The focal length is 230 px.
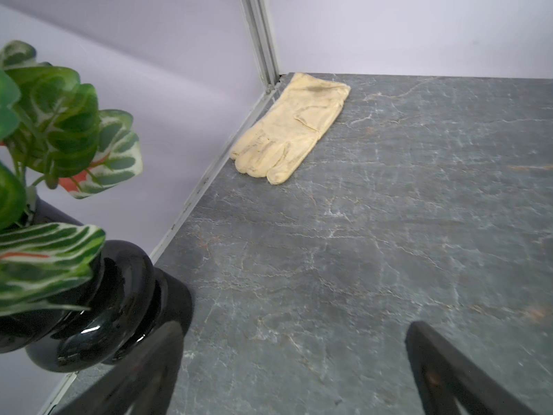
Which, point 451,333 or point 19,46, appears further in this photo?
point 451,333

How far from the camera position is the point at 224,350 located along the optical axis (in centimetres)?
24.9

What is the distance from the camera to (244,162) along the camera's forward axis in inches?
14.98

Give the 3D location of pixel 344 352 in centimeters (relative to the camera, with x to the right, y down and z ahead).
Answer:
(6.6, 13.0, 22.2)

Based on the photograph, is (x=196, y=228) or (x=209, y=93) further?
(x=209, y=93)

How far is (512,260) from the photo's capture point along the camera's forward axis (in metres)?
0.226

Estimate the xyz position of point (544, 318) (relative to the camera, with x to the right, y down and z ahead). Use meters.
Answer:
(0.240, 0.093, 0.196)

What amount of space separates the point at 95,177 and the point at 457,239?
1.093 feet

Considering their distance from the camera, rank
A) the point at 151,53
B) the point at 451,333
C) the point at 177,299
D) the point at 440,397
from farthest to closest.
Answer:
1. the point at 151,53
2. the point at 177,299
3. the point at 451,333
4. the point at 440,397

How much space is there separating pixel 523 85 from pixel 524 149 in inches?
5.54

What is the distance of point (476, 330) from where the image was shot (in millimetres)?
204

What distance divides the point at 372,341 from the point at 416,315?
50mm

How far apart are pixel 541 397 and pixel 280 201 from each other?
11.82 inches

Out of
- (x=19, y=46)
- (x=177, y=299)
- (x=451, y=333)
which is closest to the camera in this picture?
(x=19, y=46)

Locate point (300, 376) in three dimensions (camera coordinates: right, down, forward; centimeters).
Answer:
(2.4, 14.9, 22.1)

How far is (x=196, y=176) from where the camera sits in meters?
0.451

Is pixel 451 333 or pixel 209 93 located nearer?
pixel 451 333

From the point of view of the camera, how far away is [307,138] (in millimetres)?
383

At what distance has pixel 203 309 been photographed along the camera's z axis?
0.279m

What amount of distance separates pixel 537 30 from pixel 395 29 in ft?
0.659

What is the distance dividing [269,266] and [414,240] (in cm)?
17.3

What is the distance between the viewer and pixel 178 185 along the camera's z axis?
421 millimetres

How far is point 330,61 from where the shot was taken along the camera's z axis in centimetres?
49.1
